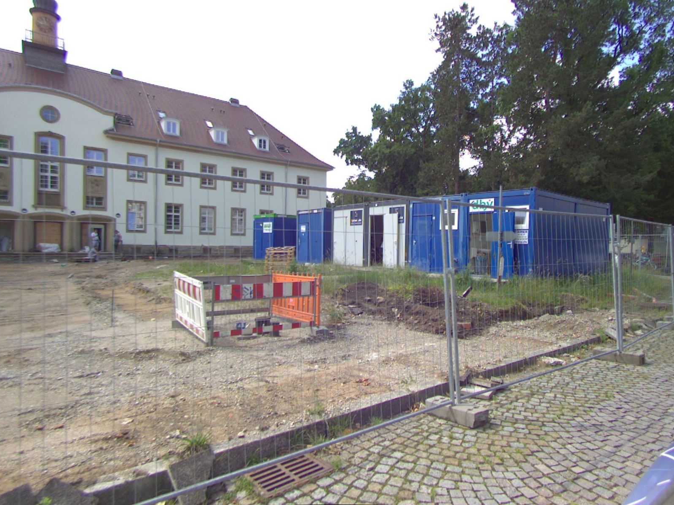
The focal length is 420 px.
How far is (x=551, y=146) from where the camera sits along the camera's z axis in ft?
107

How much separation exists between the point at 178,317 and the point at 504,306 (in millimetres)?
6956

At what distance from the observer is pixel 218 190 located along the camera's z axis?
126 ft

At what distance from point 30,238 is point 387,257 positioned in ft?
90.9

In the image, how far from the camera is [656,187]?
39.6 m

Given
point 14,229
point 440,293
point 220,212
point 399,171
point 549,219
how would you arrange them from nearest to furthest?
point 440,293, point 549,219, point 14,229, point 220,212, point 399,171

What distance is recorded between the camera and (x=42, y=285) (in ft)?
57.3

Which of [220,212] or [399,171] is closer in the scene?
[220,212]

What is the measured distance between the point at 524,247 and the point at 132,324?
35.1 ft

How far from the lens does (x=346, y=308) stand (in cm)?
1000

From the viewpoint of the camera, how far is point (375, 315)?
31.0ft

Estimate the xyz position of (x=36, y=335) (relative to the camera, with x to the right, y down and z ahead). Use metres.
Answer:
(-5.78, 1.53, 8.10)

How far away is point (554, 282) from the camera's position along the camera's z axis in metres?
11.7

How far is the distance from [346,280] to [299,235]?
33.9ft

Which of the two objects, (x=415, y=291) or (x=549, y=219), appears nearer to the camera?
(x=415, y=291)

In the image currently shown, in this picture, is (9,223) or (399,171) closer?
(9,223)

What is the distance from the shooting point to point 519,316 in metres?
9.46

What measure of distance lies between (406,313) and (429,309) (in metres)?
0.57

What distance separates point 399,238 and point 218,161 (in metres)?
26.7

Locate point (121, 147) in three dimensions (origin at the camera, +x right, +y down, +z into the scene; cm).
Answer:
(-1722, -805, 3343)

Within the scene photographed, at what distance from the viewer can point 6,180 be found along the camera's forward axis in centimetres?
2915

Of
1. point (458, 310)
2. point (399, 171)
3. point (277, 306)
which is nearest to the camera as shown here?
point (458, 310)

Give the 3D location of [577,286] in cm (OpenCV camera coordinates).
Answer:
(683, 92, 1182)
